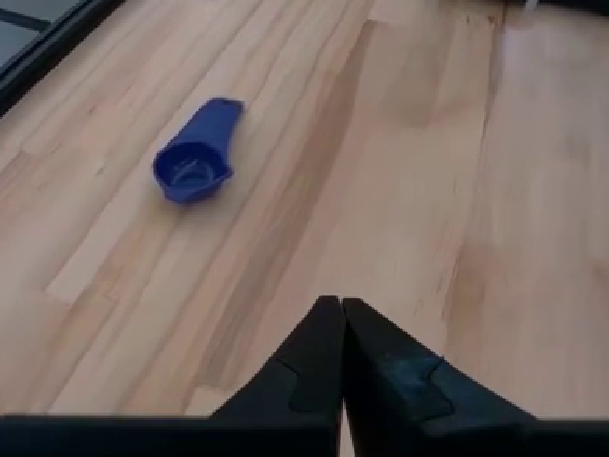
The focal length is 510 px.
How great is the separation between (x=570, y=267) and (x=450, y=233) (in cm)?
8.8

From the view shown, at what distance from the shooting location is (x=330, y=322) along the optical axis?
0.091 meters

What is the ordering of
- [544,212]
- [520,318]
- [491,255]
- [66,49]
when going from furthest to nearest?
[66,49] > [544,212] > [491,255] > [520,318]

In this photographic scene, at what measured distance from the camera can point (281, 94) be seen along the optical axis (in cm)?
45.7

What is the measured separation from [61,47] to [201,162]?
21.3 centimetres

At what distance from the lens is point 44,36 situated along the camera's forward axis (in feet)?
1.523

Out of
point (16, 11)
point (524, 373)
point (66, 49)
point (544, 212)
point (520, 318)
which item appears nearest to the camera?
point (524, 373)

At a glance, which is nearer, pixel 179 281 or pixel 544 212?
pixel 179 281

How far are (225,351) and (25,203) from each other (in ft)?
0.626

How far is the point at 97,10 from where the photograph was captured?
505 mm

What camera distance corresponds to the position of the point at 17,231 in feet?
1.158

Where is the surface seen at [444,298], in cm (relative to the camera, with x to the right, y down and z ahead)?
(9.5, 4.7, 34.0)

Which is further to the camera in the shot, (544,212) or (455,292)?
(544,212)

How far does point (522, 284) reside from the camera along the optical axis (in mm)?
349

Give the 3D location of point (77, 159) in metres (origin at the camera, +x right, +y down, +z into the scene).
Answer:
(-0.179, -0.054, 0.397)

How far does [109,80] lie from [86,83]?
0.066 ft

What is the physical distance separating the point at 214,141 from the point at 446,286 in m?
0.200

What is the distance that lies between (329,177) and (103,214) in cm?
17.2

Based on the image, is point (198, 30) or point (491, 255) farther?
point (198, 30)

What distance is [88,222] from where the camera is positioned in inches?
14.22

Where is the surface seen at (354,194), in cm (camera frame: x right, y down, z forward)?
(3.8, -2.6, 39.1)

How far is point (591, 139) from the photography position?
1.461 feet

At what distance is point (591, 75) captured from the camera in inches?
19.84
